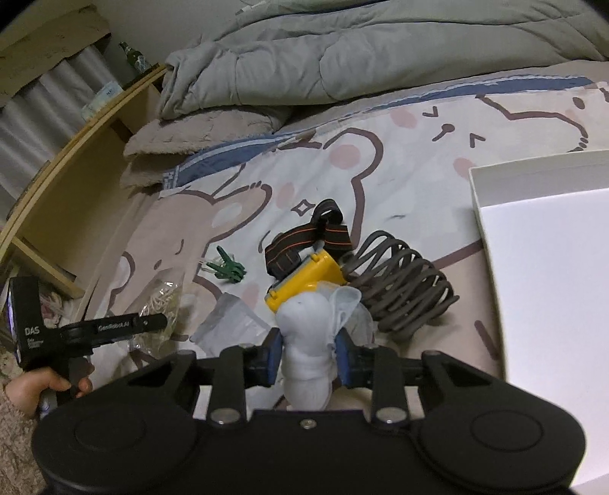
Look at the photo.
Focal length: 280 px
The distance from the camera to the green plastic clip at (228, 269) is 35 centimetres.
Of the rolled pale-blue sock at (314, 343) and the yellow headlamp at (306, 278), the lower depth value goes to the rolled pale-blue sock.
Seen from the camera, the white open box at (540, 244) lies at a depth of 19 centimetres.
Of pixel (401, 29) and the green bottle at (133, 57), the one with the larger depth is the green bottle at (133, 57).
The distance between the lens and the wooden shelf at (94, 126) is 57 centimetres.
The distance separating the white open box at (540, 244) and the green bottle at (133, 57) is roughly 147 centimetres.
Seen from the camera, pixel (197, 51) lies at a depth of 51 centimetres.
